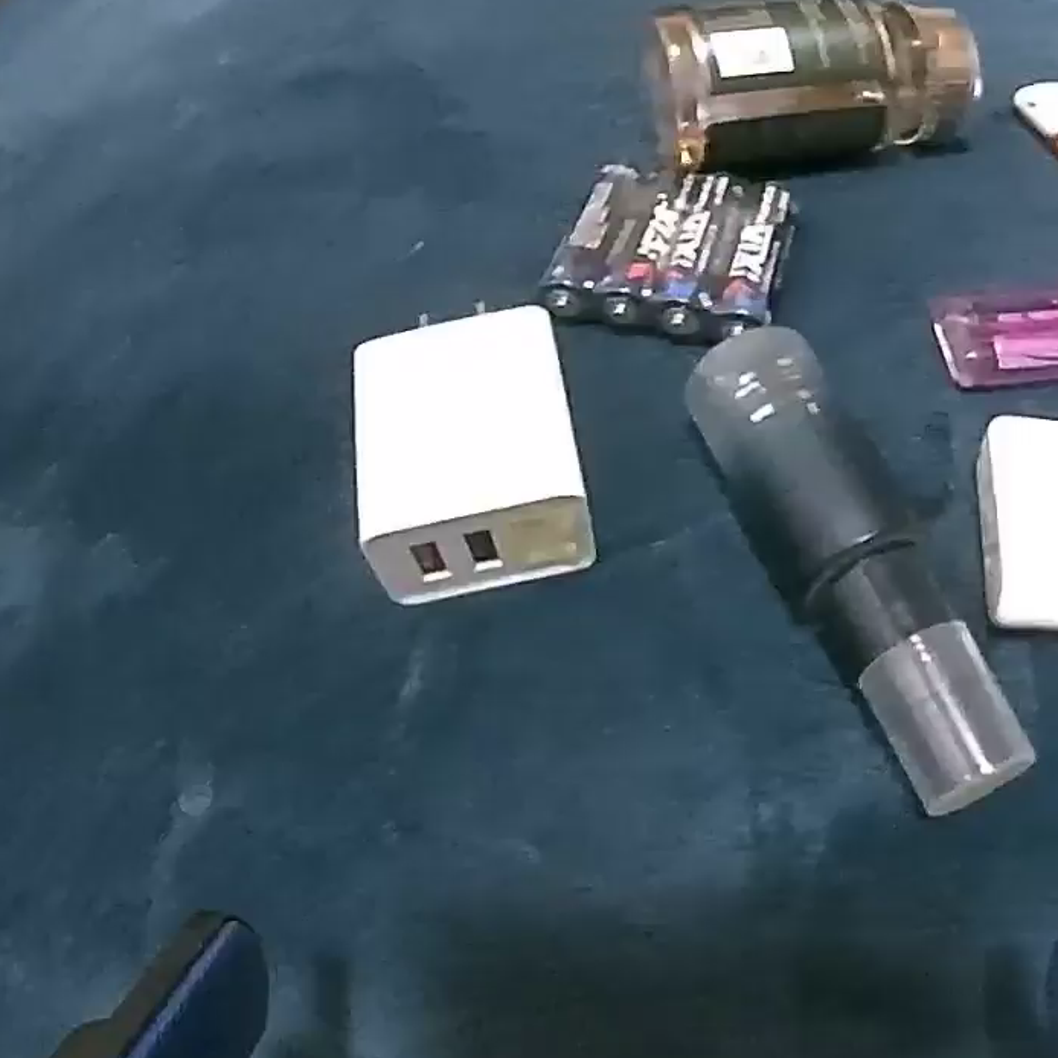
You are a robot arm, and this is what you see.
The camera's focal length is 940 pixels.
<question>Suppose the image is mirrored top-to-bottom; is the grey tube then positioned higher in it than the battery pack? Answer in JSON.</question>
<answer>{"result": "yes"}</answer>
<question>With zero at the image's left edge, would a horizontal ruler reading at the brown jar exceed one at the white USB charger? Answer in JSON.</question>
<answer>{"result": "yes"}</answer>
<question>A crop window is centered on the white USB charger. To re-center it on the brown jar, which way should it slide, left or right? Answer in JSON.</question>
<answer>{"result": "right"}</answer>
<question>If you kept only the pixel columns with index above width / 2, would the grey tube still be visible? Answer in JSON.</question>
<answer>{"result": "yes"}</answer>
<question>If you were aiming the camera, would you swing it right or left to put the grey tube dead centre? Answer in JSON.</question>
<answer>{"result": "right"}</answer>
